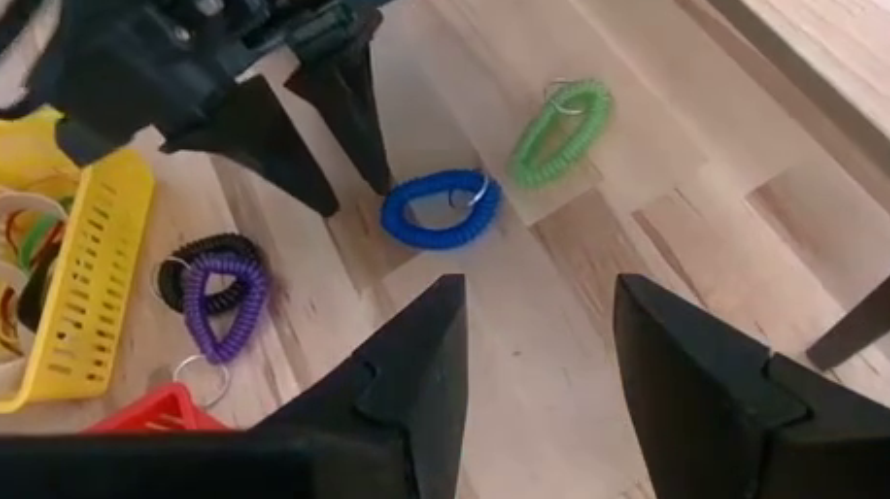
Question: Can you estimate how wide the green coil located at [581, 94] actually is?
Answer: 31 mm

Question: What is the depth value of the green coil located at [581, 94]?
Answer: 326 mm

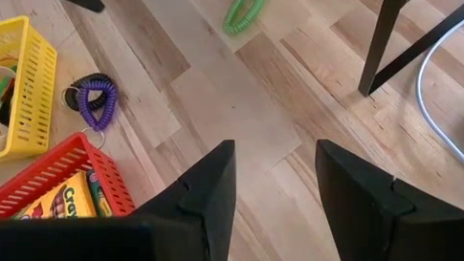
Question: What is the depth value of the purple coil?
Answer: 329 mm

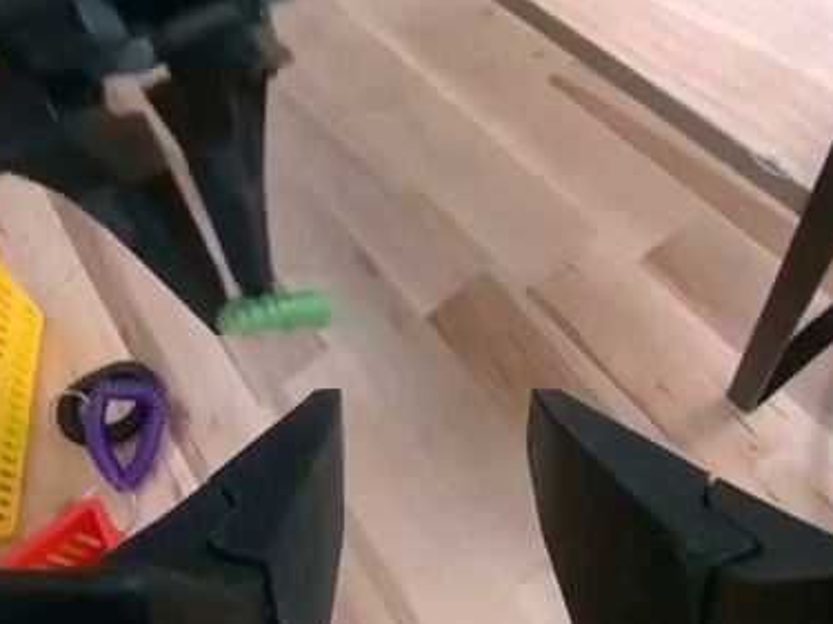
Question: What is the depth value of the purple coil located at [141, 391]?
Answer: 353 mm

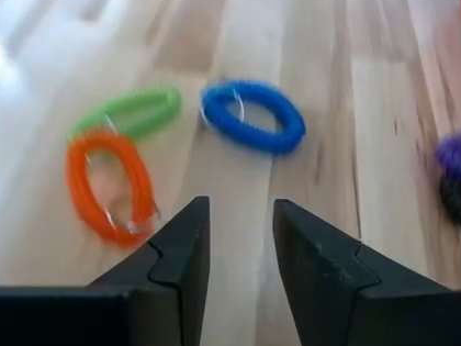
Question: What is the depth value of the orange coil?
Answer: 182 mm

